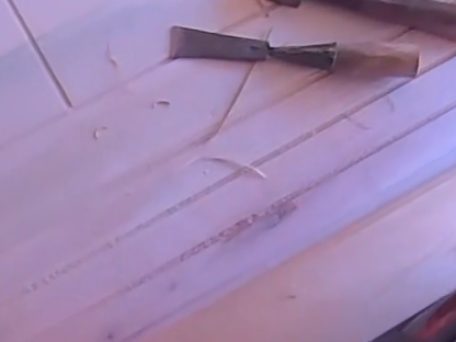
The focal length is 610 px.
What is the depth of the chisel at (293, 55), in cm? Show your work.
Edges: (168, 42), (419, 66)
Physical span ≈ 29.3 cm
Apparent span = √((419 - 168)² + (66 - 42)²) = 252 px
Distance from the camera = focal length · physical span / apparent span = 610 · 29.3 / 252 = 70.9 cm
